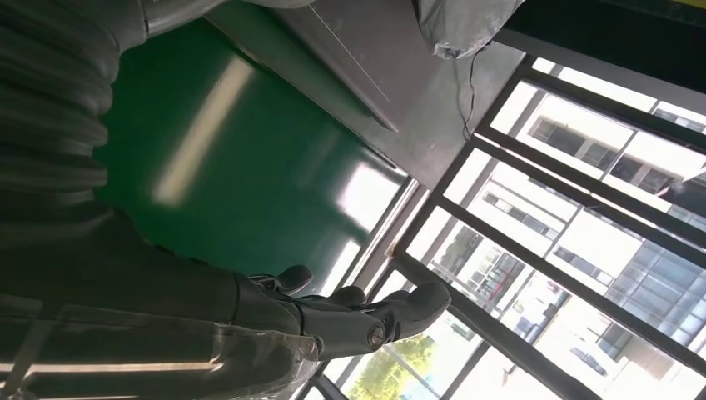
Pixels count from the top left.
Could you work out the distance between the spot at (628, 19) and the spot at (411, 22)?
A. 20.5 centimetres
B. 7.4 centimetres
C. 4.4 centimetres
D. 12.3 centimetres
A
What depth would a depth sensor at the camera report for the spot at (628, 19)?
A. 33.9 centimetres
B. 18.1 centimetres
A
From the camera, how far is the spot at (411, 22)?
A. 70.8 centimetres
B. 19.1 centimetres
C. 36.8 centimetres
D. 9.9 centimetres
C
